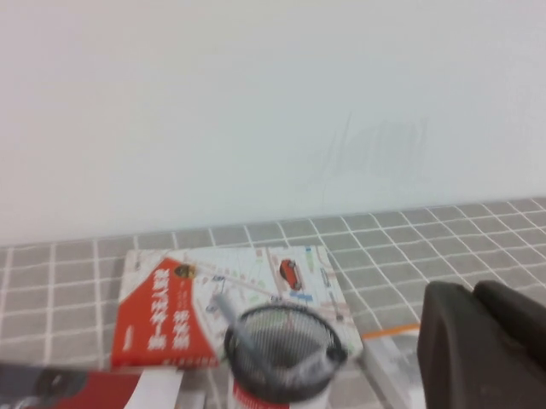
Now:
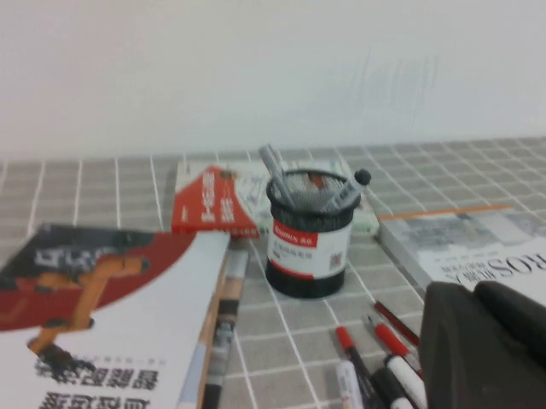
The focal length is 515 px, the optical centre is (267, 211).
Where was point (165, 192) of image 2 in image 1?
[109, 297]
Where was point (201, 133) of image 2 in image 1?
[156, 211]
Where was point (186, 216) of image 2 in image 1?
[130, 343]
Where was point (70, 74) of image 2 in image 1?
out of view
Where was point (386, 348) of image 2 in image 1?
out of view
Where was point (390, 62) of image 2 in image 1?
[371, 128]
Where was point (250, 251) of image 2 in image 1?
[208, 392]
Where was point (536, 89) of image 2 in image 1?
[531, 149]
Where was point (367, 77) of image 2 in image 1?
[345, 145]
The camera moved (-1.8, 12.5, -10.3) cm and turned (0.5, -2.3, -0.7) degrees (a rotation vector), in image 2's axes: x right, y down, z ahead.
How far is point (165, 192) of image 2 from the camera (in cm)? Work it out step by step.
In image 1: (109, 297)
Lens distortion: small
Corrected for the turn = (109, 297) rotated by (-0.5, 2.3, 0.7) degrees = (130, 299)
Shift in y = 299 − 192 = 107 px
Pixels from centre = 299 − 211 = 88 px
Depth = (focal length × move down − pixels from centre × move ahead) / shift = (515 × 12.5 − 88 × (-10.3)) / 107 = (6437.5 − (-906.4)) / 107 = 7343.9 / 107 = 68.6 cm
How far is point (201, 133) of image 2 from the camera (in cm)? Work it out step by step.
In image 1: (156, 211)
Lens distortion: small
Corrected for the turn = (156, 211) rotated by (-0.5, 2.3, 0.7) degrees = (177, 214)
Shift in y = 214 − 133 = 81 px
Pixels from centre = 214 − 211 = 3 px
Depth = (focal length × move down − pixels from centre × move ahead) / shift = (515 × 12.5 − 3 × (-10.3)) / 81 = (6437.5 − (-30.9)) / 81 = 6468.4 / 81 = 79.9 cm
